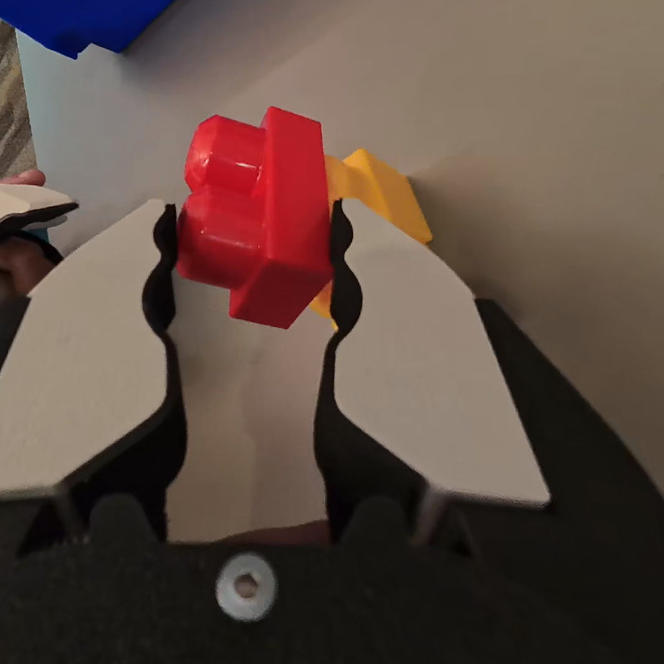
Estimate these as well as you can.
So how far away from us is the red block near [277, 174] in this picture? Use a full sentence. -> From the lens, the red block near [277, 174] is about 13.3 cm away.
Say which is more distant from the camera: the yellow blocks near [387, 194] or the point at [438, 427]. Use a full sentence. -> Of the yellow blocks near [387, 194] and the point at [438, 427], the camera is farther from the yellow blocks near [387, 194].
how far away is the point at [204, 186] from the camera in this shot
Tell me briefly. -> The point at [204, 186] is at a depth of 13.0 cm.
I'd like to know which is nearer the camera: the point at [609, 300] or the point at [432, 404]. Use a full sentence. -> The point at [609, 300] and the point at [432, 404] differ in depth, and the closer of them is the point at [432, 404].
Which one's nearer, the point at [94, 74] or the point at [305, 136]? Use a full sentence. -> Between the point at [94, 74] and the point at [305, 136], the one that comes first in depth is the point at [305, 136].
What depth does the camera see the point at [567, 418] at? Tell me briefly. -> The depth of the point at [567, 418] is 8.0 cm.
